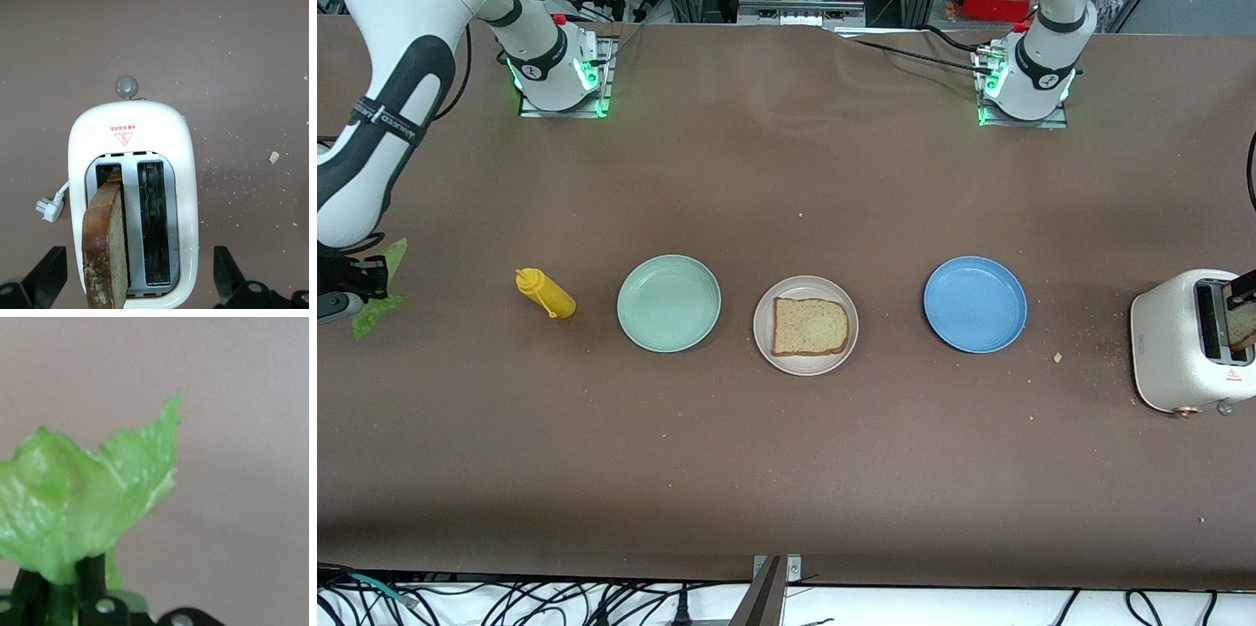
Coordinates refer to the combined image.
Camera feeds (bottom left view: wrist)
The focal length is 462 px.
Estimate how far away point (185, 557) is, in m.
0.428
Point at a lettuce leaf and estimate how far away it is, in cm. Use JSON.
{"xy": [42, 504], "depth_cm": 14.8}
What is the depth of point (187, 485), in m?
0.414
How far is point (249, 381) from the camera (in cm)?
39.8
